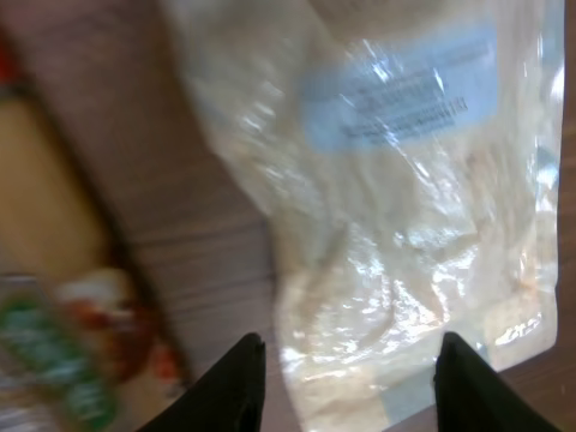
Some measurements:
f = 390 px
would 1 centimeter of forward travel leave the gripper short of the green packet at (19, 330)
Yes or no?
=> yes
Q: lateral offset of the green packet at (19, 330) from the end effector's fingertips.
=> left: 11 centimeters
